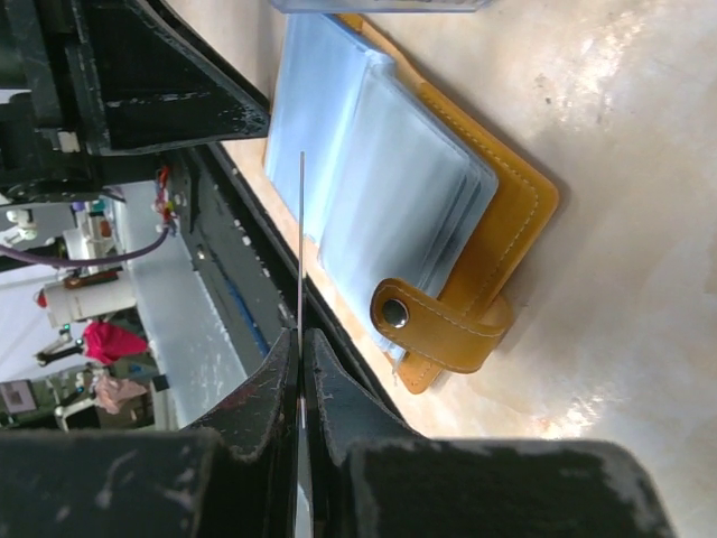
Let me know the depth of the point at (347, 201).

Its depth is about 0.196m.

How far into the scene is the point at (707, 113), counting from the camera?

Roughly 0.102m.

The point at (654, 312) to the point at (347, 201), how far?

roughly 0.113m

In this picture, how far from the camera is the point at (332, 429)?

That's 0.075m.

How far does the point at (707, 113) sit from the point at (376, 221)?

Estimated: 0.102m.

